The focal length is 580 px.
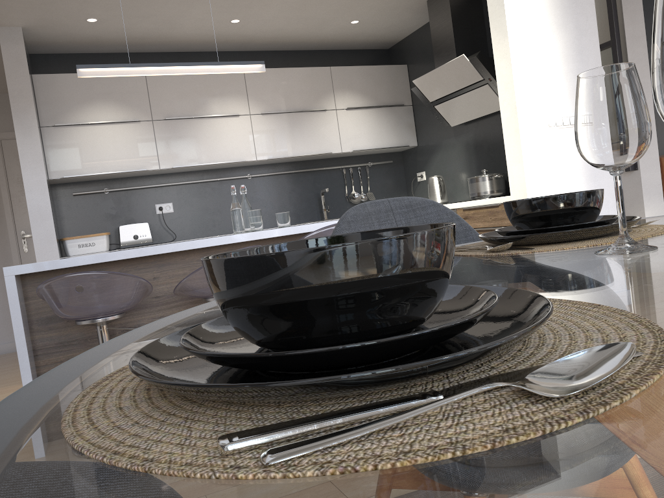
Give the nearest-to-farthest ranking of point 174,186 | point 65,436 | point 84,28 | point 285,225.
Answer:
point 65,436 < point 285,225 < point 84,28 < point 174,186

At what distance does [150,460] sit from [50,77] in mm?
4837

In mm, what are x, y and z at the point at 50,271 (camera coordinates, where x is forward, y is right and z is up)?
(2678, -1312, -104)

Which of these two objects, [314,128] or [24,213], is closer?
[314,128]

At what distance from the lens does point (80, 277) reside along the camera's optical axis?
7.69 ft

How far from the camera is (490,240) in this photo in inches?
37.4

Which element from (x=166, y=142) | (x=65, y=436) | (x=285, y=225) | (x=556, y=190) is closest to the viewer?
(x=65, y=436)

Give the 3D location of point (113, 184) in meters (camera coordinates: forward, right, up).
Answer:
(4.85, -1.84, 0.54)

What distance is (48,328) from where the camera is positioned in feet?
8.78

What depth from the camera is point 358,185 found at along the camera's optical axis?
226 inches

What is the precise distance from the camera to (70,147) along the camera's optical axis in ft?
14.5

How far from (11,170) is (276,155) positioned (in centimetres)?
268

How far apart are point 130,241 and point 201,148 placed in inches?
38.3

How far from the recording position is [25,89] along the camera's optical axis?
4.06 metres

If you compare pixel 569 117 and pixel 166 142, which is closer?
pixel 569 117

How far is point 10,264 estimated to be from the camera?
18.4ft

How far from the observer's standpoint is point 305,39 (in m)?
5.20

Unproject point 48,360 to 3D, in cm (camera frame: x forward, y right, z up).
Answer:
(267, -132, -52)

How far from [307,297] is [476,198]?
171 inches

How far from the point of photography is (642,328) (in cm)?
33

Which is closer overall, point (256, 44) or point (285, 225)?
point (285, 225)

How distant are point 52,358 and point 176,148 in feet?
8.05

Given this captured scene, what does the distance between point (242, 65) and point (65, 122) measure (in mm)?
1939
